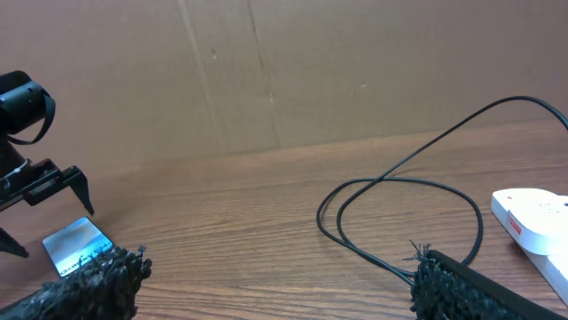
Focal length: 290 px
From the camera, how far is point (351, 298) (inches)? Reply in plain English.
From where the picture was taken, point (351, 298) is about 11.3 in away.
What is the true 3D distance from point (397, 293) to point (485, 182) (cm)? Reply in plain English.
As the crow flies, point (397, 293) to point (485, 182) is 23.3 cm.
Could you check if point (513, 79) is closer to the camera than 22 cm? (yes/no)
No
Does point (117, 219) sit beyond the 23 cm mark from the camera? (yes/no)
Yes
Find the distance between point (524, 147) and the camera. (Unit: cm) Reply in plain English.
The depth of point (524, 147) is 46.0 cm.
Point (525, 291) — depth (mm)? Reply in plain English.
The camera is separated from point (525, 291) by 255 mm.
